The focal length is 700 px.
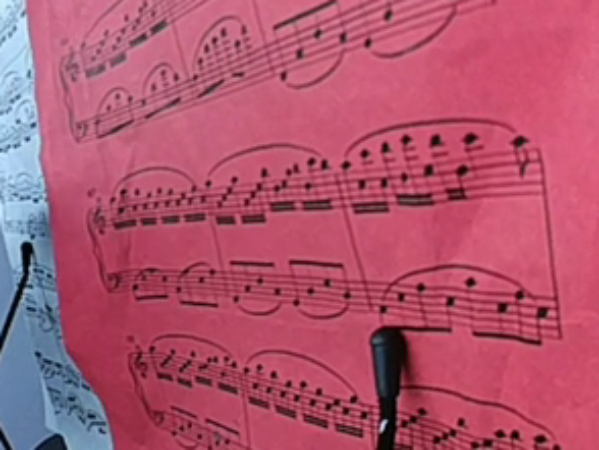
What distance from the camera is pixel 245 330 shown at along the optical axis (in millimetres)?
149

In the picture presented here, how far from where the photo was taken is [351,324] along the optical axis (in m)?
0.12

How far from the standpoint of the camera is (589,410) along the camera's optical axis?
0.09 metres

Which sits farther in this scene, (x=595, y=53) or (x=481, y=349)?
(x=481, y=349)

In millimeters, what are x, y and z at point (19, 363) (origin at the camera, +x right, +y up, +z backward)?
(-351, -175, -814)

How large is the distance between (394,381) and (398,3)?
0.06m

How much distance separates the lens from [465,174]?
0.10 meters

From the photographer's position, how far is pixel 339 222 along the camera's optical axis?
0.398ft

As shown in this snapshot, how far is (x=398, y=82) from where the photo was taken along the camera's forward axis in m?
0.10

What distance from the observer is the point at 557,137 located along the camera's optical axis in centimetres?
8.7

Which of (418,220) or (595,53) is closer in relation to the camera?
(595,53)

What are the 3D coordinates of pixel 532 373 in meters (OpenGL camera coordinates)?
(0.034, -0.022, -0.095)

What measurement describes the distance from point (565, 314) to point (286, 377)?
0.07 metres

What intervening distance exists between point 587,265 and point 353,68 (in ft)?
0.16

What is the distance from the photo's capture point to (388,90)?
0.349 ft

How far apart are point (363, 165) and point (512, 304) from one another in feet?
0.11

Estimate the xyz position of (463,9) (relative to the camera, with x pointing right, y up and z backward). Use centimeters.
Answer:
(2.3, 3.0, -9.3)

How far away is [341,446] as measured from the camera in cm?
13.1

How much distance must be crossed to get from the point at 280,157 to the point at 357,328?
35 millimetres

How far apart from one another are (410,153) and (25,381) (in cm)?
82.5
